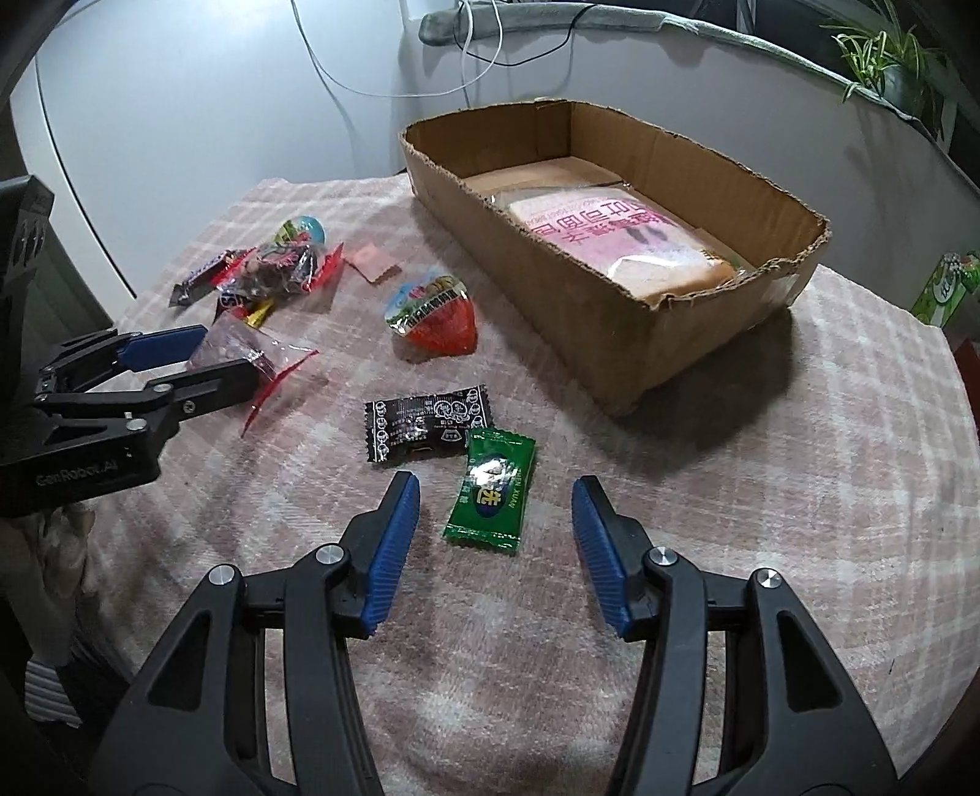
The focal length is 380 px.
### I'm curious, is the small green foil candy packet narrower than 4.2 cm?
yes

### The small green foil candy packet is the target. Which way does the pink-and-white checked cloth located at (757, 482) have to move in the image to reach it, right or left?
left

